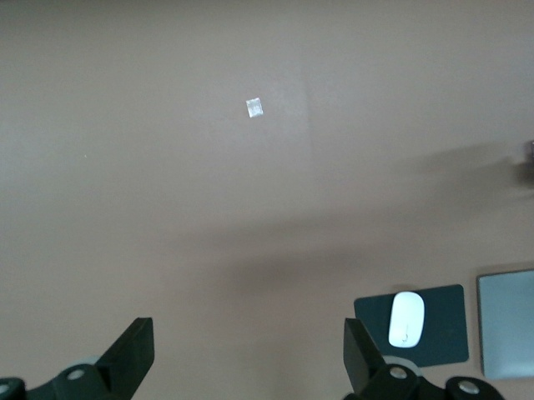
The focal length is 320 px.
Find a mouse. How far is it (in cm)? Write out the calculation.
Location: (406, 321)
Edge pixels: (403, 348), (410, 291)
Span in the image = √((410 - 403)² + (348 - 291)²) = 57 px
Actual span ≈ 11.3 cm
Depth = focal length × actual span / span in the image = 320 × 11.3 / 57 = 63.4 cm
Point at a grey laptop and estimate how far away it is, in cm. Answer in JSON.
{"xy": [505, 293], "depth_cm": 59.8}
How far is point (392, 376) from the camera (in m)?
0.10
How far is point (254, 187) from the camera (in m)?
0.59
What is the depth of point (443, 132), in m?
0.56
